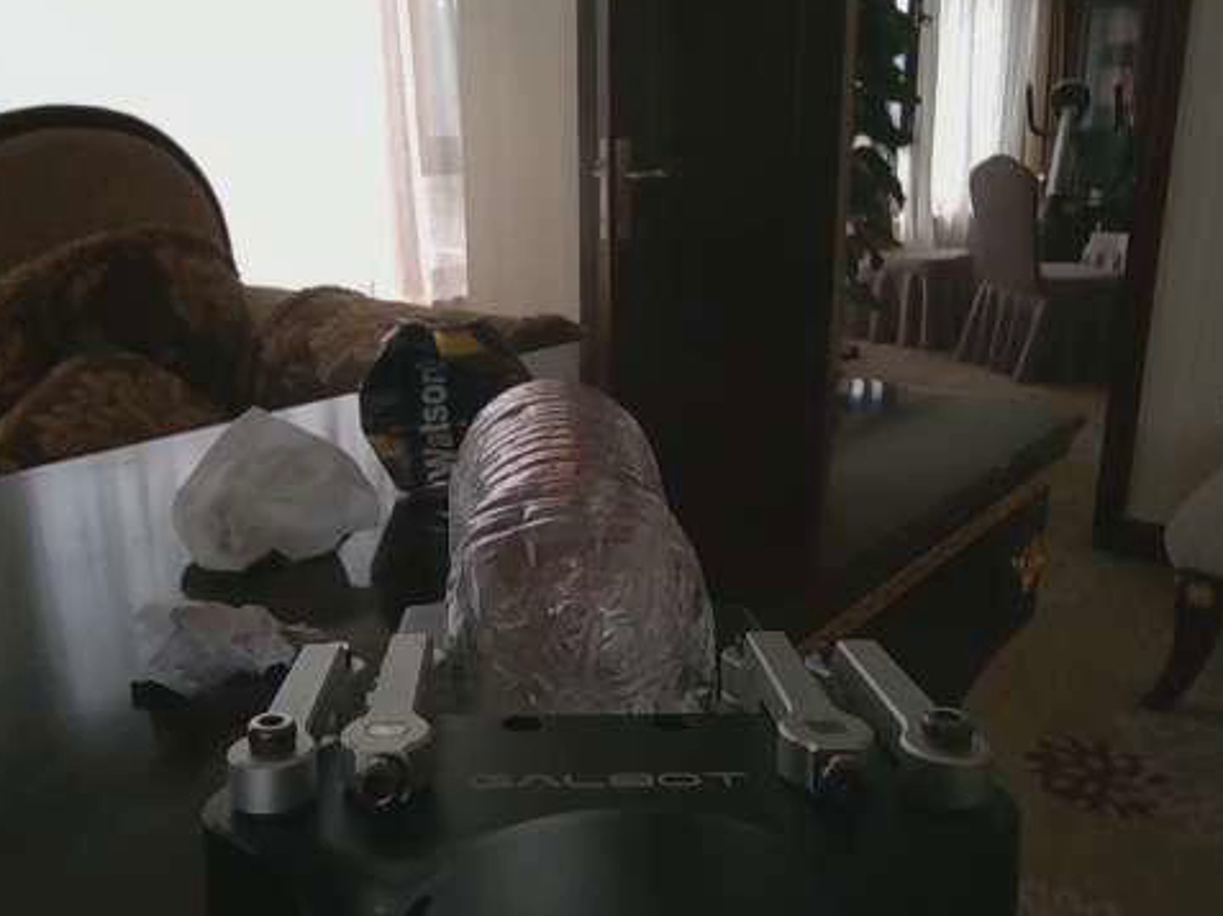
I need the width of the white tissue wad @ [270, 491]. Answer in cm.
8.4
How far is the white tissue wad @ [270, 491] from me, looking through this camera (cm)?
48.4
